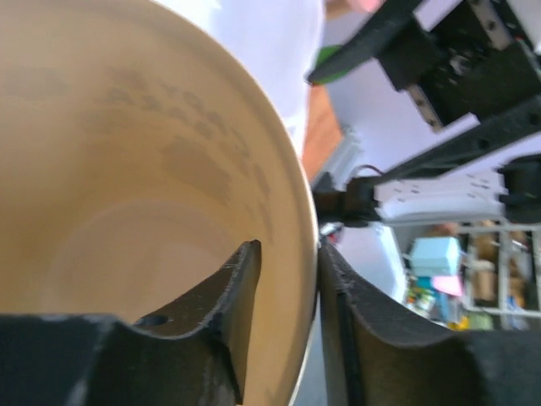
Looking at the image, how far left or right of the fingertips is the bucket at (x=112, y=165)? Report lengths in cm. Reply in plain English. Compared with the fingertips, the bucket sits off to the side by 9.4 centimetres to the left.
The bucket: how far in front of the fingers, along the direction the hand points? Report lengths in cm. Reply in plain English. The approach-axis offset between the TCP and the bucket is 5.9 centimetres.
